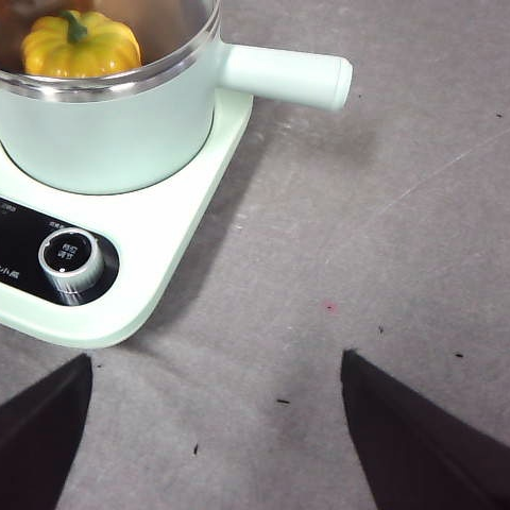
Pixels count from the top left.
To keep clear of the pumpkin, should the operator jog the gripper to the right or left, as seen in the camera image? -> right
Would the pumpkin survive a crop that discards everything to the right of the gripper? -> yes
Would nudging the steamer a little to the right in the camera's view make the gap between the steamer and the gripper larger or smaller? -> smaller
If only the right half of the picture were blacked out, would the steamer be mostly blacked out too? -> no
